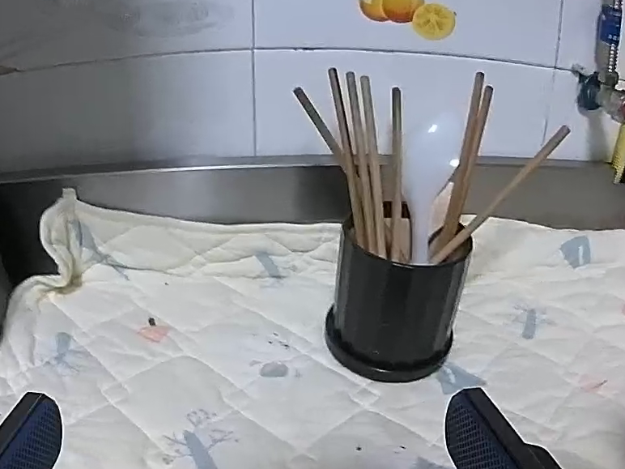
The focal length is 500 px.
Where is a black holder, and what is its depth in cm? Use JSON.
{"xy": [391, 317], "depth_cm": 35.7}
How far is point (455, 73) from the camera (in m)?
0.456
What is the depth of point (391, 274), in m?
0.340
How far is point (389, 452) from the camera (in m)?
0.325
